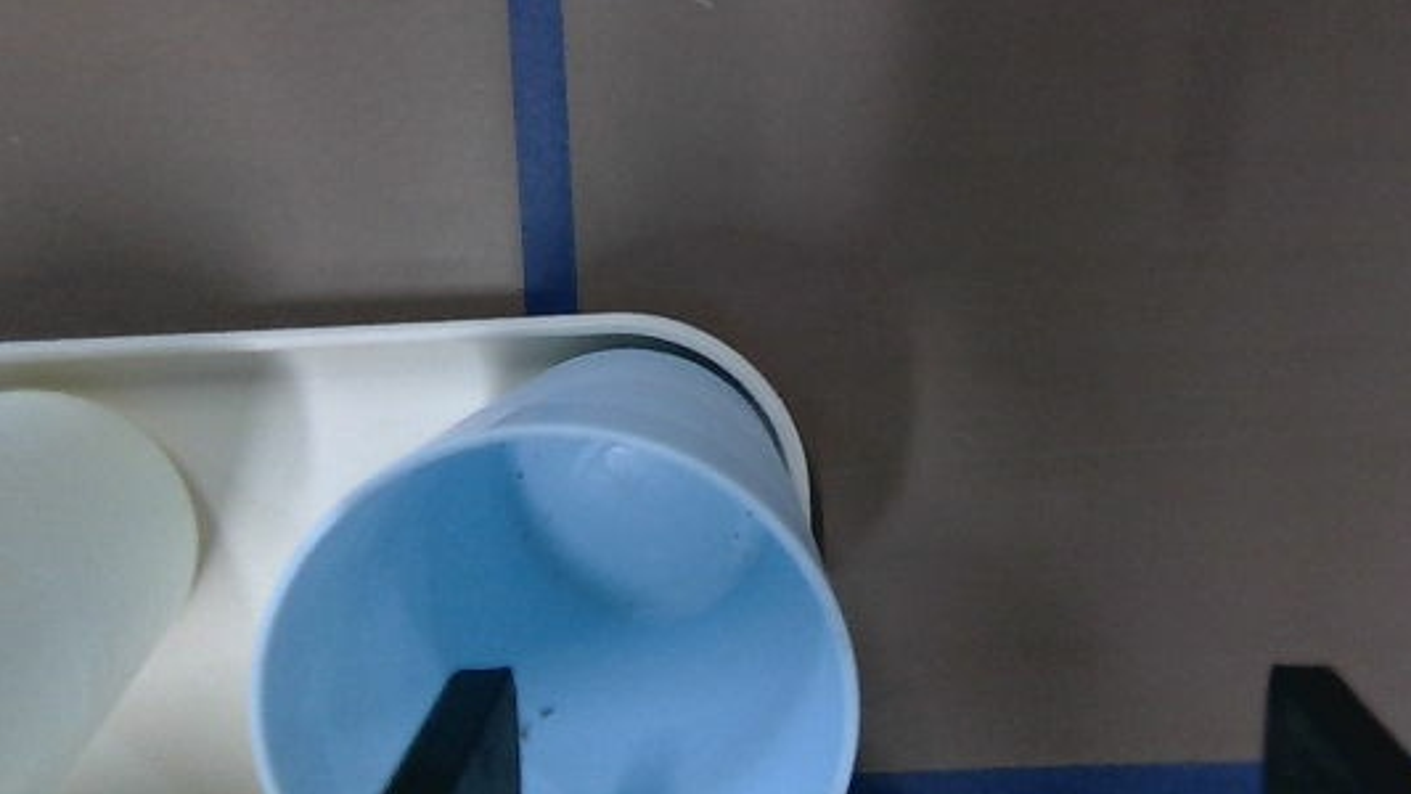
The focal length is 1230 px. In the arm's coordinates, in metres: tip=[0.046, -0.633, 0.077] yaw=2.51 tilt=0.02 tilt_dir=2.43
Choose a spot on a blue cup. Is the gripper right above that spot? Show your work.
Blue cup: pixel (551, 673)
Where the gripper would land: (866, 500)
Offset right in the image ≈ -0.058 m
Offset up in the image ≈ -0.021 m
Image right, in the arm's axes = (cos(yaw), sin(yaw)) = (cos(2.51), sin(2.51)) = (-0.807, 0.590)
Image up, in the arm's axes = (-sin(yaw), cos(yaw)) = (-0.590, -0.807)
Move = offset right * image right + offset up * image up = -0.058 * (-0.807, 0.590) + (-0.021) * (-0.590, -0.807) = (0.059, -0.017) m
New position = tip + move = (0.046, -0.633) + (0.059, -0.017) = (0.105, -0.650) m
Length of the move = sqrt(0.059^2 + (-0.017)^2) = 0.061 m
Lined up (within 0.02 m)? 0.061 >= 0.02, so no
